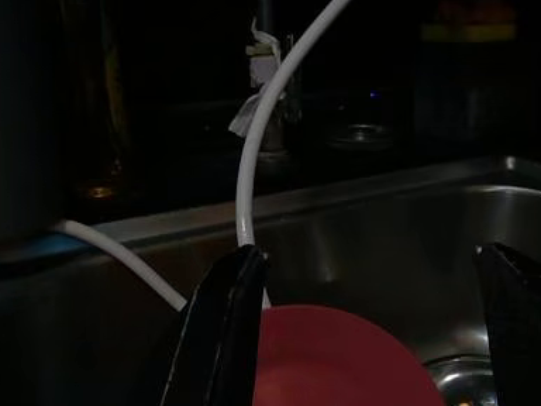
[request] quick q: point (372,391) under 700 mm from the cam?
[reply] Yes
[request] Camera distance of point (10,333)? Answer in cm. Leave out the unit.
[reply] 39.6
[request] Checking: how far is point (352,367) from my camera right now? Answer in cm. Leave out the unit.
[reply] 37.5
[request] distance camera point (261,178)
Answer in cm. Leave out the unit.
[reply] 52.6
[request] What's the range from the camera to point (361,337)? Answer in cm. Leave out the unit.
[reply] 37.4
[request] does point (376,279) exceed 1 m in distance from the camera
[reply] No
